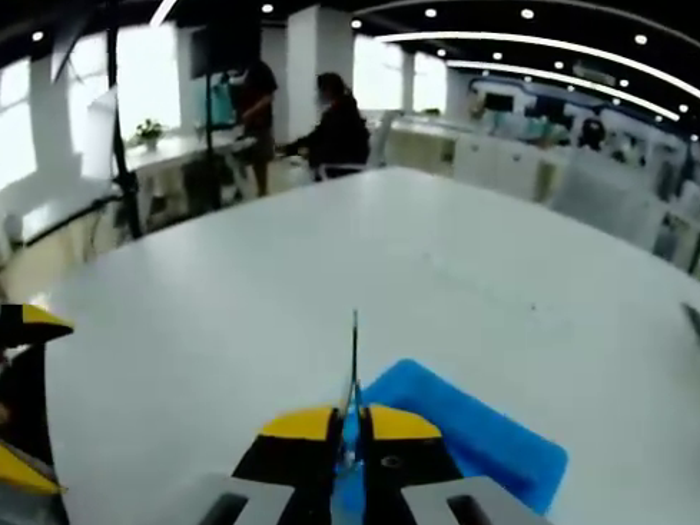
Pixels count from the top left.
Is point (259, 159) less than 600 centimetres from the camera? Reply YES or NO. YES.
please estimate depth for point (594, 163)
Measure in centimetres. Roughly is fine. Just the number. 101
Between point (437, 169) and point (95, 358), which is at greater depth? point (437, 169)
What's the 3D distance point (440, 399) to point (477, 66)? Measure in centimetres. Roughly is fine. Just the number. 575
